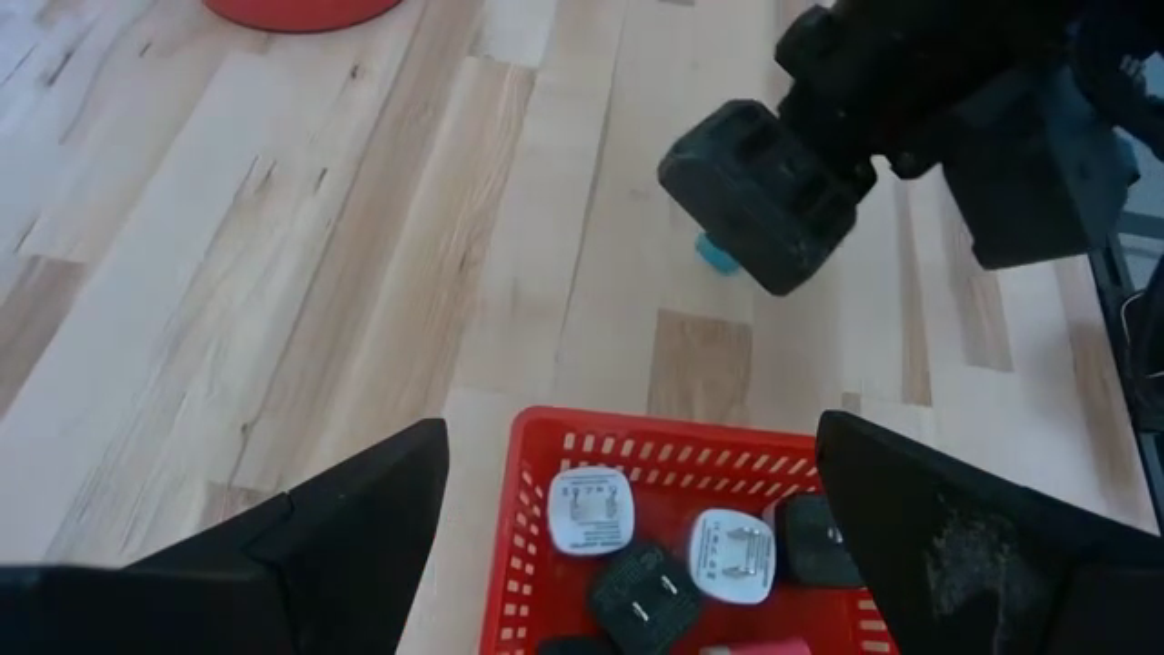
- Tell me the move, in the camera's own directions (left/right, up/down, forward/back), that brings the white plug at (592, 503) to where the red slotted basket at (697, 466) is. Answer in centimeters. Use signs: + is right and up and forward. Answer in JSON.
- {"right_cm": 3.9, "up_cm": 1.0, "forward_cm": 1.2}
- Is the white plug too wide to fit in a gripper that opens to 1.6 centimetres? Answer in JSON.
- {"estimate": true}
